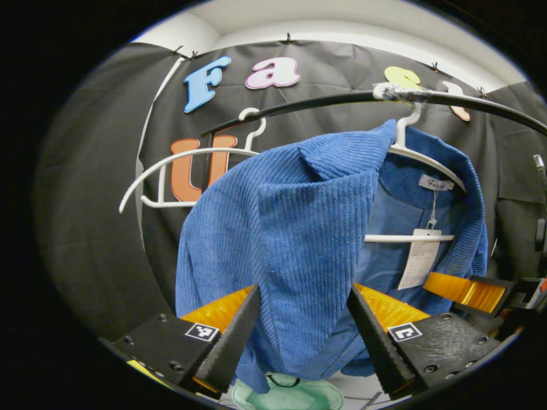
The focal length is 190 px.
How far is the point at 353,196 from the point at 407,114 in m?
0.704

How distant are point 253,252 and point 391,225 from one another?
13.7 centimetres

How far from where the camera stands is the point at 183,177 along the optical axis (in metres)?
0.635

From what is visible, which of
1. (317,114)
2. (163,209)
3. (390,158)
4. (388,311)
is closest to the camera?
(388,311)

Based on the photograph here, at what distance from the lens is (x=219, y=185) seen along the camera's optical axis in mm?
142

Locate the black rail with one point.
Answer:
(485,102)

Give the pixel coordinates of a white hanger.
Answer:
(428, 159)

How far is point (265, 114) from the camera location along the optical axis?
0.249 metres

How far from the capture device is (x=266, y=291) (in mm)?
120

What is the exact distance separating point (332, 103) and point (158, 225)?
31.75 inches

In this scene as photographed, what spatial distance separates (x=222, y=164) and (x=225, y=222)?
520mm

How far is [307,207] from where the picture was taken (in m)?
0.109

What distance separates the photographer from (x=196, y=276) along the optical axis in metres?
0.140

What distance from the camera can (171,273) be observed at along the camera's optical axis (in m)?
0.717

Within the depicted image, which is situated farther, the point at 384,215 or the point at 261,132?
the point at 261,132

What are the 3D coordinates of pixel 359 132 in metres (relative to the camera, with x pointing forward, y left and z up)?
(0.122, -0.065, 0.066)

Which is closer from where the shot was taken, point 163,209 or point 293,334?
point 293,334

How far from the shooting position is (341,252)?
0.328 feet

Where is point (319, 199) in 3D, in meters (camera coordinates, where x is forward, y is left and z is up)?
(0.105, -0.027, 0.004)
